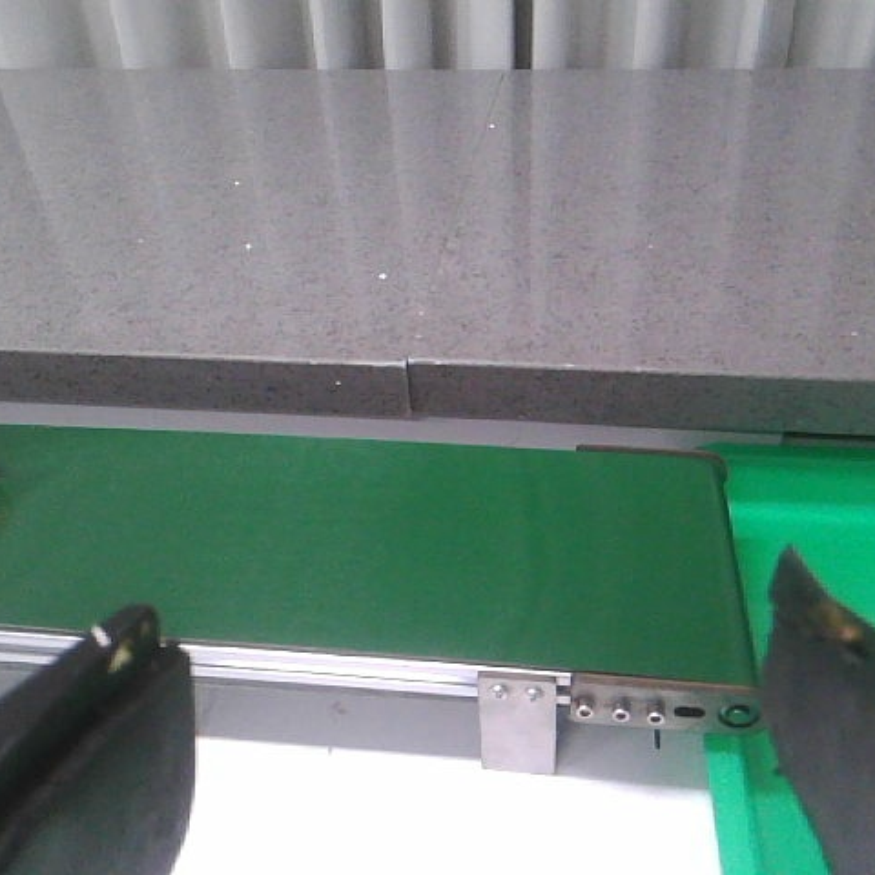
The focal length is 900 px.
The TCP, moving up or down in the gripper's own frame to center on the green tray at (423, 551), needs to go 143 mm down.
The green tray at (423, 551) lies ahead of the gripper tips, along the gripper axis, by 285 mm.
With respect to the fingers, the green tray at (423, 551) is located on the left.
